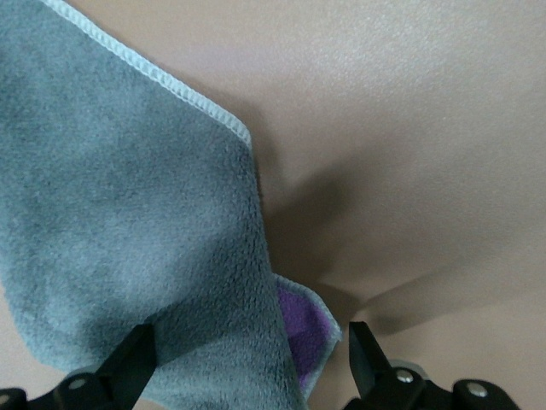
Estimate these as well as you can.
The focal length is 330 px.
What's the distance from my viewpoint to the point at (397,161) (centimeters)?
13 cm
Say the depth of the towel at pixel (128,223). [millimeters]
146 mm
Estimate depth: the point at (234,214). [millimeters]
138 mm
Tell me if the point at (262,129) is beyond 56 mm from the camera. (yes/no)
Yes
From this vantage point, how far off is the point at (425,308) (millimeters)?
144 mm
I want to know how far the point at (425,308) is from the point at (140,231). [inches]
5 in
